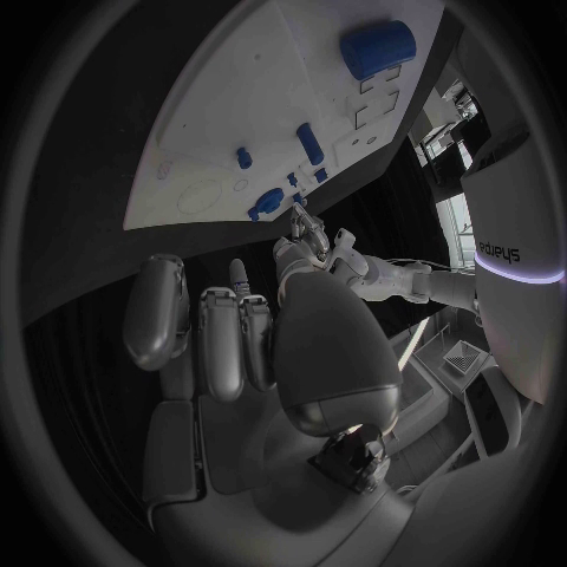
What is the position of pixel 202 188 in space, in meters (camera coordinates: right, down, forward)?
(-0.096, -0.094, 0.171)

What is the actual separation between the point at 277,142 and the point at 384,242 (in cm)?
148.7

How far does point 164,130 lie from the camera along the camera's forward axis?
7.2cm

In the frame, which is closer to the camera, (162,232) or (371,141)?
(162,232)

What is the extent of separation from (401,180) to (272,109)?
167.8 centimetres

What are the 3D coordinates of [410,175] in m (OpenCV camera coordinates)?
(1.256, -0.826, 1.080)

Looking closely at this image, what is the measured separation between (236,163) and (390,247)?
1.56m

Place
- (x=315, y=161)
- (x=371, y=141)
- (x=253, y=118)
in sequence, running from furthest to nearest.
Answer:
(x=371, y=141) → (x=315, y=161) → (x=253, y=118)

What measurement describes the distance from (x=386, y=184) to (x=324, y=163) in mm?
1382

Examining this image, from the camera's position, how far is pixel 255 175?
187 millimetres

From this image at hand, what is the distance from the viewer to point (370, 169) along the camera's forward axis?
44.8 centimetres

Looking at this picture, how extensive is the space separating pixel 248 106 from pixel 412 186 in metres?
1.76

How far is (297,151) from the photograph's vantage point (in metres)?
0.18

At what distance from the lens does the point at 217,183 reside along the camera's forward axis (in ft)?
0.59

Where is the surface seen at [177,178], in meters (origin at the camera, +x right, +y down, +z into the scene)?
(-0.106, -0.087, 0.131)

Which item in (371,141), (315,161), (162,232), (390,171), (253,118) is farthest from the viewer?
(390,171)

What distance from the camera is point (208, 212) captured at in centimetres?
22.8

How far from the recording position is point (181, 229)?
8.94 inches

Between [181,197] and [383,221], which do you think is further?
[383,221]

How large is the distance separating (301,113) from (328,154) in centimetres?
15.0

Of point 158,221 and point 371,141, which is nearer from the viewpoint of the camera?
point 158,221

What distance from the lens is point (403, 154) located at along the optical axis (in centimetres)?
105.8

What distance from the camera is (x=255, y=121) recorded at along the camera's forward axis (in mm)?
108
